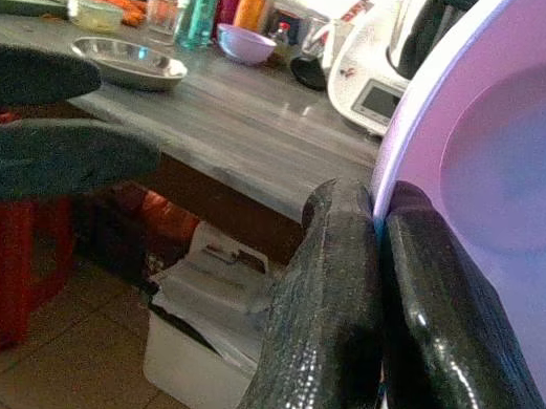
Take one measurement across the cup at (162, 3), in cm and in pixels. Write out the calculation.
Real size ≈ 5.3 cm
Edges: (148, 1), (176, 6)
Apparent size = √((176 − 148)² + (6 − 1)²) = 28 px
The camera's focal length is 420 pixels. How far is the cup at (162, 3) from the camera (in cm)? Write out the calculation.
Distance = focal length × real size ÷ apparent size = 420 × 5.3 ÷ 28 = 79.5 cm
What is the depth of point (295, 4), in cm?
106.7
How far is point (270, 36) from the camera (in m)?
1.041
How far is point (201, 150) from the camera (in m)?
0.465
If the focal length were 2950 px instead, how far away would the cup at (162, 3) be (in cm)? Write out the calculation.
Distance = focal length × real size ÷ apparent size = 2950 × 5.3 ÷ 28 = 558.4 cm
